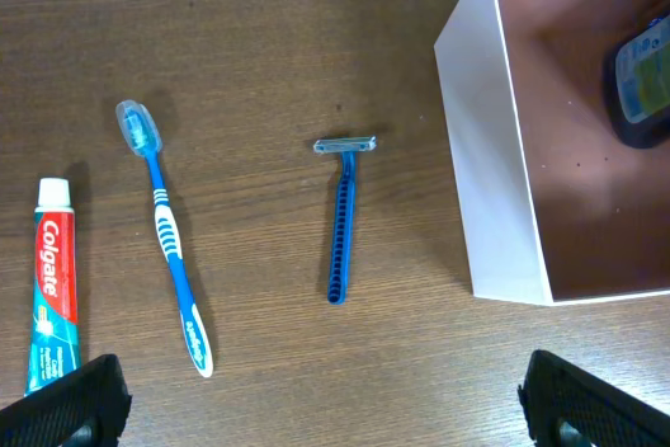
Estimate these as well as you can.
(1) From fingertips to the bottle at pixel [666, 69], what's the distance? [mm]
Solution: 300 mm.
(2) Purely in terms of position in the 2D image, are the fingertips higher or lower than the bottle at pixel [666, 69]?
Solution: Lower.
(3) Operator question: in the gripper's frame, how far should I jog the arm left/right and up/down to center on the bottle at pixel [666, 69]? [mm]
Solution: 214 mm right, 50 mm up.
